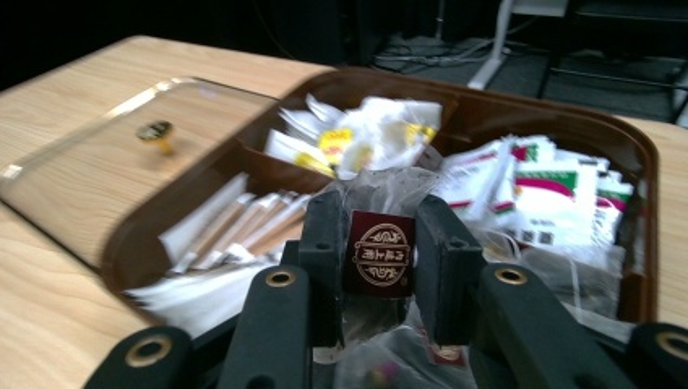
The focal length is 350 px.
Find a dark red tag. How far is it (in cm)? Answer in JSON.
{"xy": [378, 261], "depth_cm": 9.2}
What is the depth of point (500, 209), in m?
0.204
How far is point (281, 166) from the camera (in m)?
0.251
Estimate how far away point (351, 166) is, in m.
0.245
